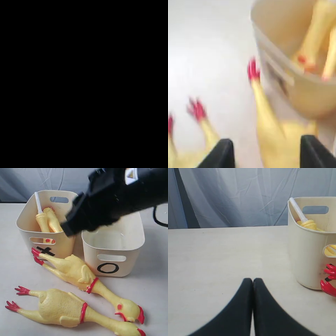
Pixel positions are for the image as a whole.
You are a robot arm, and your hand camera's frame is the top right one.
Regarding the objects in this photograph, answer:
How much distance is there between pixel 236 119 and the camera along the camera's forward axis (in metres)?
0.396

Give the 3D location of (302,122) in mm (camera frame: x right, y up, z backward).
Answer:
(72, -55, -387)

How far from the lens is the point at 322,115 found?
0.379m

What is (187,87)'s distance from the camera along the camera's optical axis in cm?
42.5

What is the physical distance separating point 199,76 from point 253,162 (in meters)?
0.156

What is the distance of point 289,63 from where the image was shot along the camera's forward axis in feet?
0.995

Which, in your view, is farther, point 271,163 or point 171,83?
point 171,83

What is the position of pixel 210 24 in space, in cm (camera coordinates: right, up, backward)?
(-7.2, 10.4, -48.4)

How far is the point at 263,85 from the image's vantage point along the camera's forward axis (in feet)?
1.370

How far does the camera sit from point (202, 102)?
0.411m

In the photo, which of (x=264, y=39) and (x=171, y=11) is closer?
(x=264, y=39)

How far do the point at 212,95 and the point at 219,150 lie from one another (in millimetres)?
316

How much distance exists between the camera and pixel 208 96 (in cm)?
41.6

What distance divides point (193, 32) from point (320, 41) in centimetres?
21.8

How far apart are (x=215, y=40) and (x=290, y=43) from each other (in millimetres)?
127

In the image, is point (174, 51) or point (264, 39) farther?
point (174, 51)

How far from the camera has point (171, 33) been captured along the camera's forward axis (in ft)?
1.562
